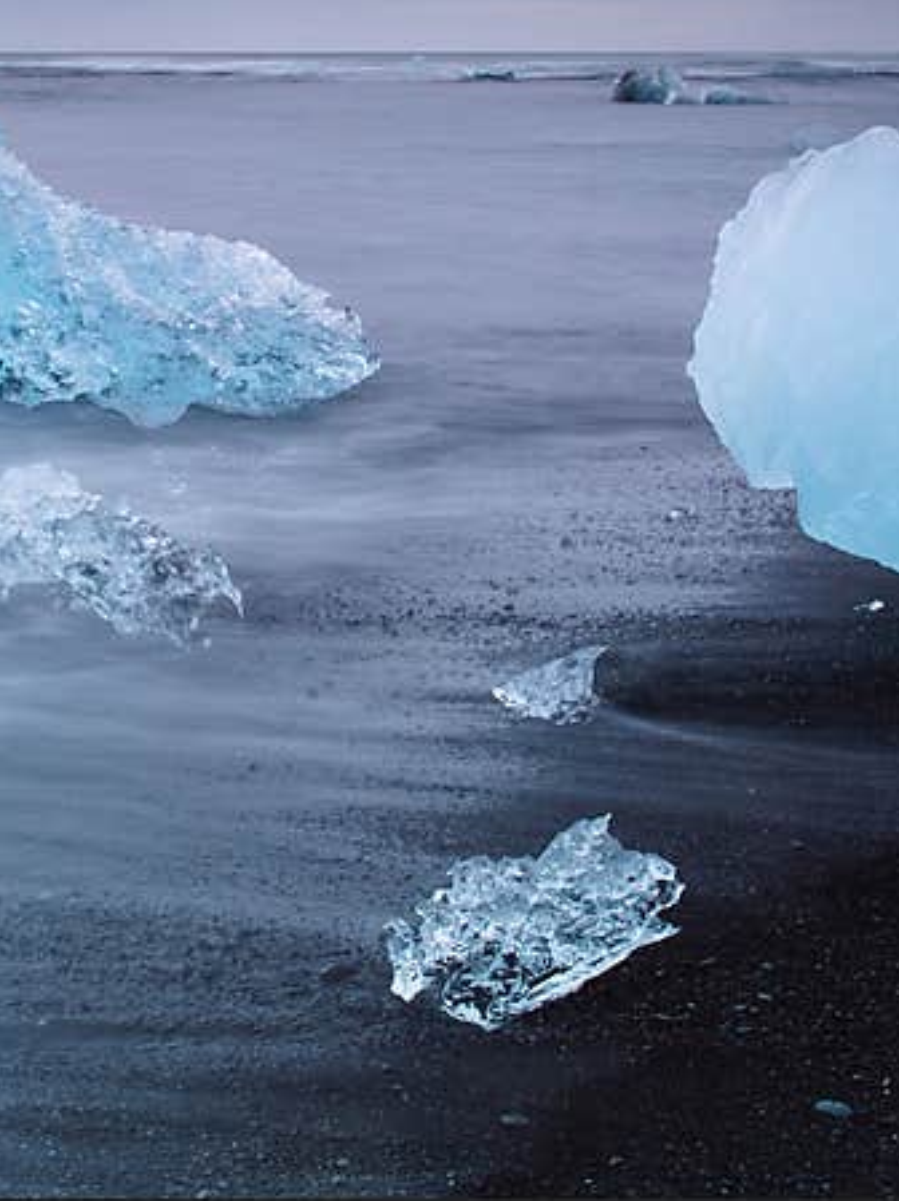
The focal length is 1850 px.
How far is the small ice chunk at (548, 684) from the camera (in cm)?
345.5
